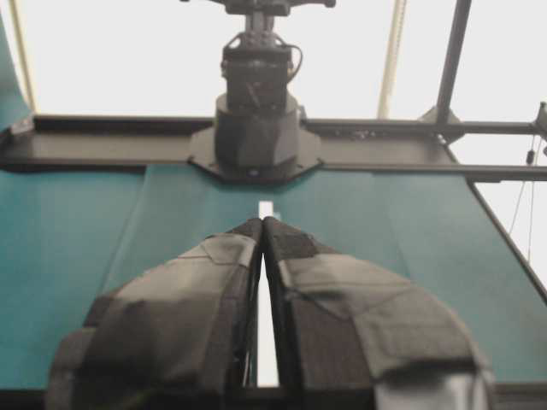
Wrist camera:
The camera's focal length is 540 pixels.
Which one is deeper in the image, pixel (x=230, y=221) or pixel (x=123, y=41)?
pixel (x=123, y=41)
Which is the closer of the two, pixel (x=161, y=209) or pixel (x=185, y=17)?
pixel (x=161, y=209)
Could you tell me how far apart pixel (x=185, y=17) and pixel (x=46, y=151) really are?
0.69 m
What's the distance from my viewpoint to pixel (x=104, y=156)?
0.85 m
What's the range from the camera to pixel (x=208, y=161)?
0.80 m
